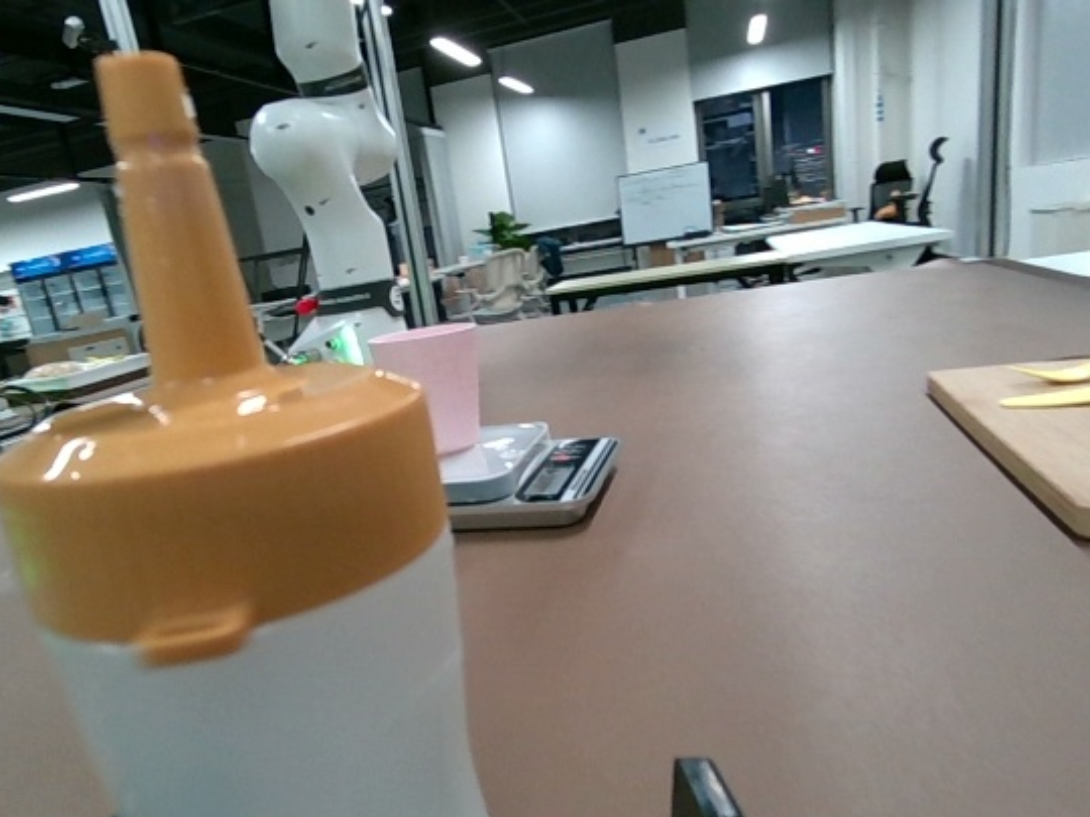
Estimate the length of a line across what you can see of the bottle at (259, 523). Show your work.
Physical size ~ 4.8 cm
Endpoints: (16, 570), (441, 488)
Apparent size = sqrt((441 - 16)**2 + (570 - 488)**2) = 433 px
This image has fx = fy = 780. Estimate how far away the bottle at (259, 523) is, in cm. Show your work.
Distance = focal length * physical size / apparent size = 780 * 4.8 / 433 = 8.6 cm
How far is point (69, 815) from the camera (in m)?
0.288
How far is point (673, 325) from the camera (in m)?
1.238
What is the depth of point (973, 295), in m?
1.079
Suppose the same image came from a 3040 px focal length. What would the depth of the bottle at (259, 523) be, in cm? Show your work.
Distance = focal length * physical size / apparent size = 3040 * 4.8 / 433 = 33.7 cm
